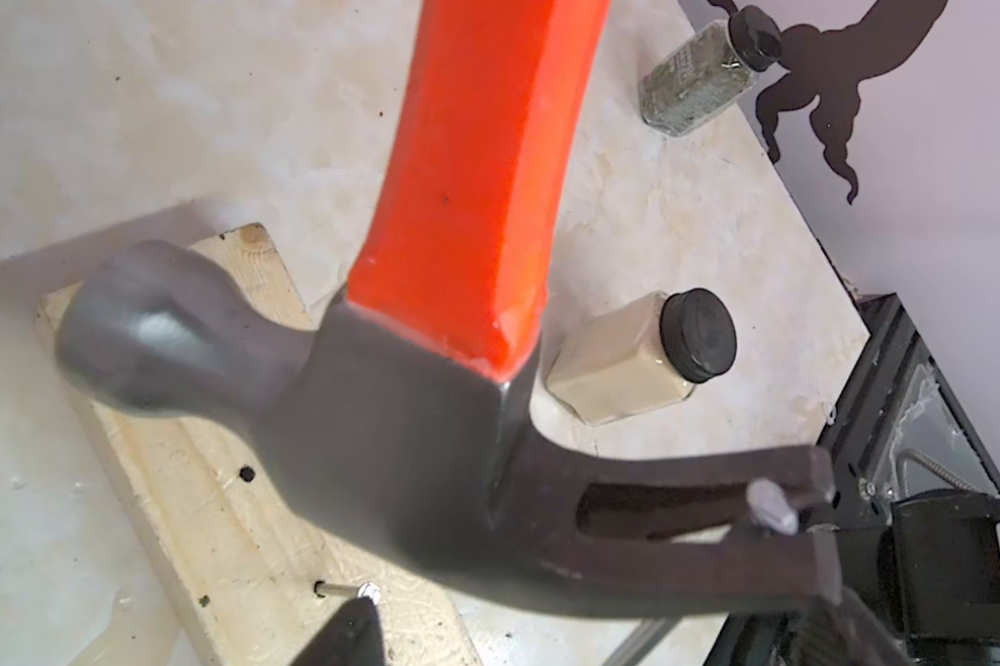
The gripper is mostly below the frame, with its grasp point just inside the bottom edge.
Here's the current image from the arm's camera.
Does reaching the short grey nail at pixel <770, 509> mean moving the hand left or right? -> Confirmed: right.
